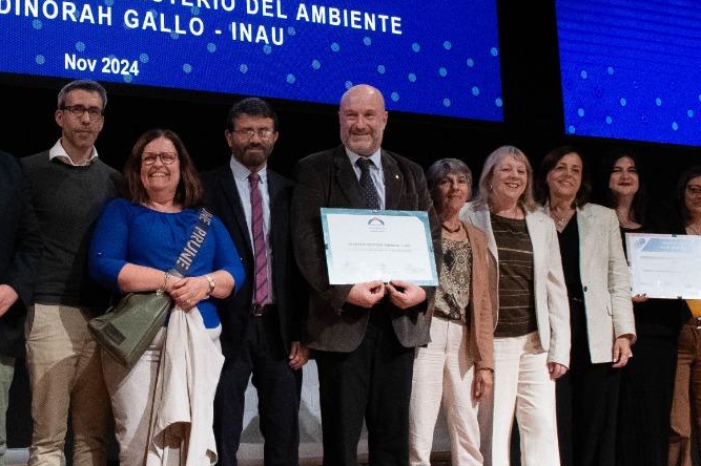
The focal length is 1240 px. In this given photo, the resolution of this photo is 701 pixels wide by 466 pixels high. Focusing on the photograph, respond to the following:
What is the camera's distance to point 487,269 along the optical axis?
411 cm

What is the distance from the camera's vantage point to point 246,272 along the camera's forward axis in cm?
376

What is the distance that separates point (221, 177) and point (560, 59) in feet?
7.60

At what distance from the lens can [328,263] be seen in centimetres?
368

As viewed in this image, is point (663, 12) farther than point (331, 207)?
Yes

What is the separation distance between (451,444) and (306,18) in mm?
1700

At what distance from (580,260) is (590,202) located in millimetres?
254

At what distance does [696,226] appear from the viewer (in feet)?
16.3

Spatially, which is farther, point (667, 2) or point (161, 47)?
point (667, 2)

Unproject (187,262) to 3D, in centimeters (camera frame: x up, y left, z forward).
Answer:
(-8, 46, 342)

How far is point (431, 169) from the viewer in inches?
164

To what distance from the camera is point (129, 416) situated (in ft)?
11.0

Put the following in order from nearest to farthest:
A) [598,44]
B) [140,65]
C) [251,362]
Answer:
[251,362]
[140,65]
[598,44]

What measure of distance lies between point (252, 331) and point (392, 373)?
0.47 metres

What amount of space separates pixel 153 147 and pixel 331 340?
0.80m

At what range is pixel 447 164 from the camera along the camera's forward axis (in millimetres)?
4122

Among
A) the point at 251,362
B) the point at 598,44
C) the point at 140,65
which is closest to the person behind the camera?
the point at 251,362

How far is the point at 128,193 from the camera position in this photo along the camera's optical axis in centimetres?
350

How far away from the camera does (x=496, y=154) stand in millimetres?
4281

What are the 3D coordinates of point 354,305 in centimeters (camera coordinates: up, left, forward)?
(-22, -1, 374)

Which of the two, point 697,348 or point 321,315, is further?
point 697,348

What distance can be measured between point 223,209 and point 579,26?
2.54m

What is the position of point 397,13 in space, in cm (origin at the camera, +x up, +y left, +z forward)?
(88, -18, 499)
